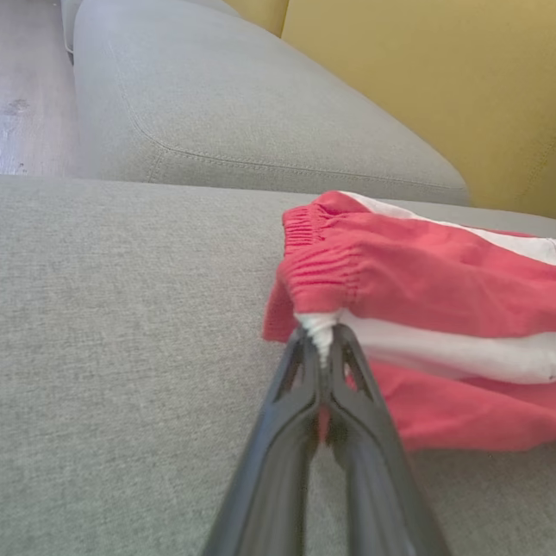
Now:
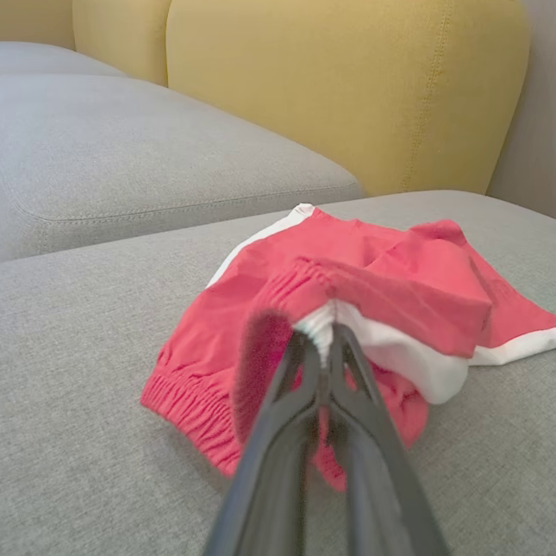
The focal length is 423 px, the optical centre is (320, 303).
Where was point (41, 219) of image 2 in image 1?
[159, 144]
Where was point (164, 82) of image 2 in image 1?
[278, 33]
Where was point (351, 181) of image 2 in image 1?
[460, 185]
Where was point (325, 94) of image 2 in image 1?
[454, 87]
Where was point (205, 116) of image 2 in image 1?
[323, 79]
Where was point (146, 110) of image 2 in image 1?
[266, 58]
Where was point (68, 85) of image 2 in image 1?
[191, 13]
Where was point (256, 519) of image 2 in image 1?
on the gripper
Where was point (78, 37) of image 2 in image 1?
out of view
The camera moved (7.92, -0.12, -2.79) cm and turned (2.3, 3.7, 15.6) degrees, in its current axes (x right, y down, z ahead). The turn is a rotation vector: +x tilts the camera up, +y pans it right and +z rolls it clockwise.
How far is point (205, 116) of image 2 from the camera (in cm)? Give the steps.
In image 1: (323, 79)
Lens distortion: small
Corrected for the turn = (323, 79) rotated by (-2.3, -3.7, -15.6) degrees = (239, 110)
Shift in x = 239 - 205 = 34 px
Pixels from centre = 239 - 320 = -81 px
Depth = (focal length · move right - pixels from centre · move ahead) / shift = (423 · 7.92 - (-81) · (-2.79)) / 34 = (3350.16 - 225.99) / 34 = 3124.17 / 34 = 91.9 cm
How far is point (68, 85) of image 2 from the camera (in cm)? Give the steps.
In image 1: (191, 13)
Lens distortion: too large to triangulate
Depth by eye ≈ 102.8 cm
